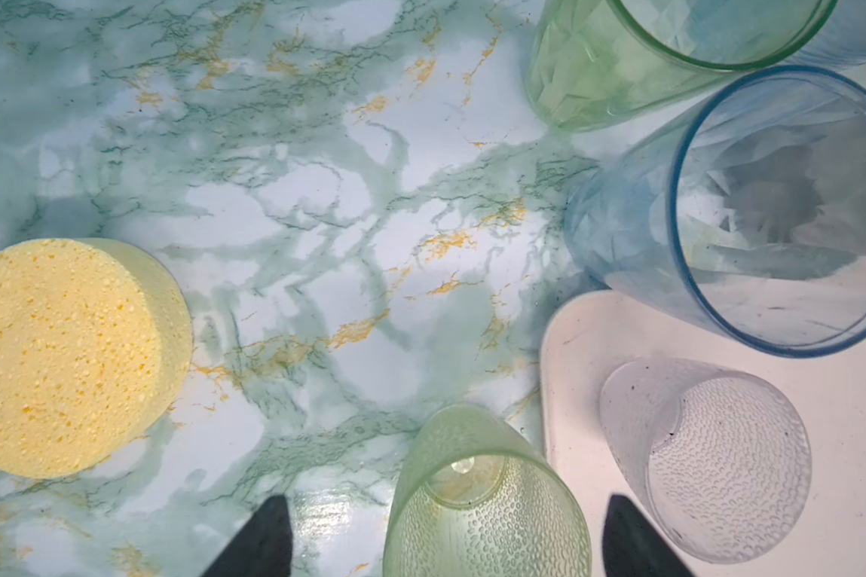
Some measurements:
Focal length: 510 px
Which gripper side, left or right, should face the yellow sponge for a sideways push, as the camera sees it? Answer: Left.
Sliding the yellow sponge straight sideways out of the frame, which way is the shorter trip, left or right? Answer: Left.
